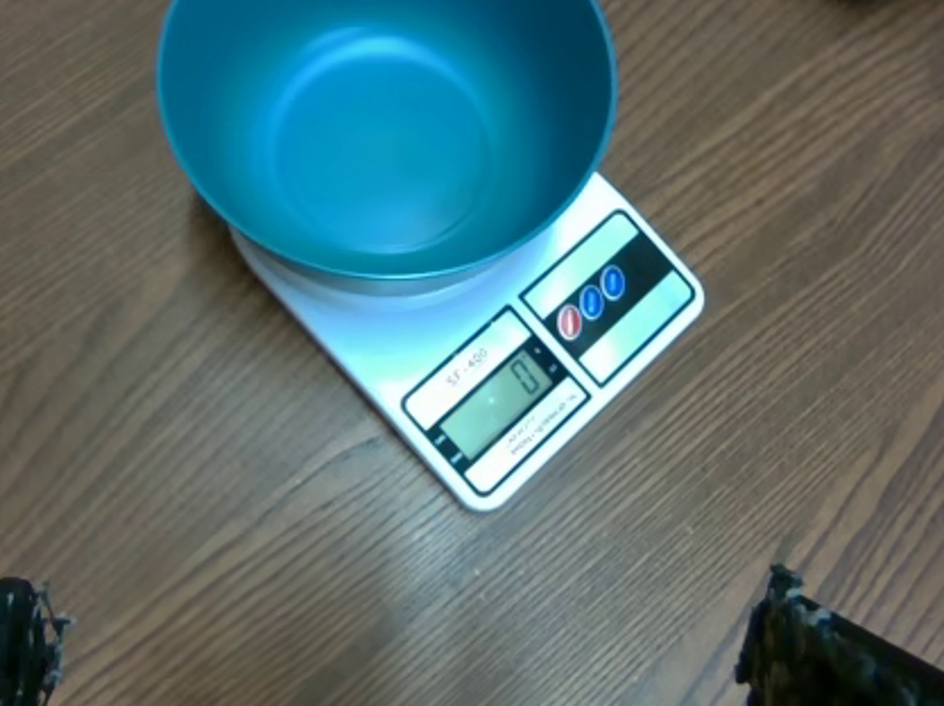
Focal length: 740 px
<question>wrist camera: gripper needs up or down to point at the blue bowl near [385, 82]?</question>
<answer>Up.</answer>
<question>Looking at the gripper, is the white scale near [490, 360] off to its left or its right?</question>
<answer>Right.</answer>
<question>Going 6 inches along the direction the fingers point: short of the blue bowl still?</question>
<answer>Yes.</answer>
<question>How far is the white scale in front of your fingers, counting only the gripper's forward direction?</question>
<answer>8.7 inches.</answer>
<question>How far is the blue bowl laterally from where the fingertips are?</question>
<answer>Left 0.3 inches.</answer>
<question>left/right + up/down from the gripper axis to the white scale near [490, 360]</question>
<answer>Right 1.5 inches, down 2.7 inches.</answer>
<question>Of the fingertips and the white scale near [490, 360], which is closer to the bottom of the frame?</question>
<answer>The fingertips.</answer>
